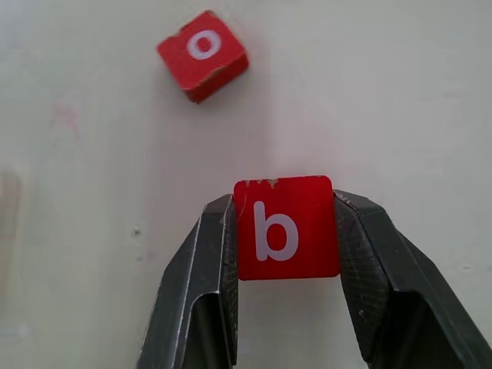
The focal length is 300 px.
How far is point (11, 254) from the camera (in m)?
0.128
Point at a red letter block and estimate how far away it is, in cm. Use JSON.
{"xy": [204, 55], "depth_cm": 12.4}
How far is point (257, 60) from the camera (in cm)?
12.9
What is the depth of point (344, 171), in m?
0.115
